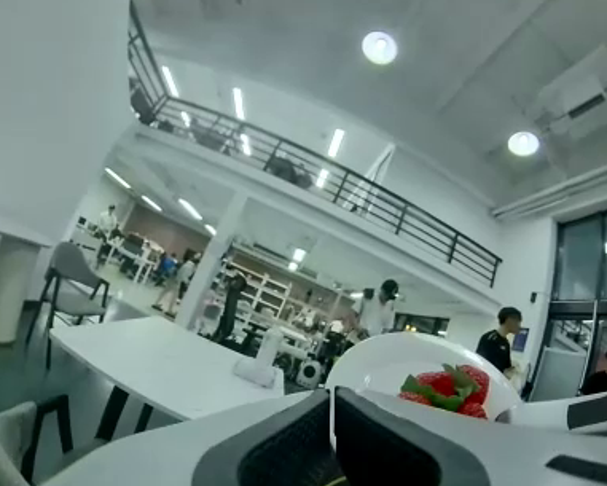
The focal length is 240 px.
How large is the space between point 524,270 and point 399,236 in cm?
276.9

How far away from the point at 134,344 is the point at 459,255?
5250mm

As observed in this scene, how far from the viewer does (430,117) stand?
457.9 cm

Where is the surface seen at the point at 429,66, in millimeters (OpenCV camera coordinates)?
(2175, -3271, 3562)

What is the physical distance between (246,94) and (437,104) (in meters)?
4.546

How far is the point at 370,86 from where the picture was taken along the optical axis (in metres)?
4.398

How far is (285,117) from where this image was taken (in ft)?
19.973

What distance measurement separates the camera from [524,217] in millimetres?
4210

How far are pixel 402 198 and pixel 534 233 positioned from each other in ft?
9.988

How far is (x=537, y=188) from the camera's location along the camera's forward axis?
3908 mm

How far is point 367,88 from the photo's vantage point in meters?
4.472

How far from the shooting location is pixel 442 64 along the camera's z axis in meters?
3.419

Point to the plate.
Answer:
[389, 354]

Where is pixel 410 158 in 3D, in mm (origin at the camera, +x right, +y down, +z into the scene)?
(2252, -1860, 4807)

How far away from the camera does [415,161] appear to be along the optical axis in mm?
4799

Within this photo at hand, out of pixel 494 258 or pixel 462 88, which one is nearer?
pixel 462 88

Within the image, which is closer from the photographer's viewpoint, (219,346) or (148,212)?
(219,346)

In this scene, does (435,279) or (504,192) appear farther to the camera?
(504,192)
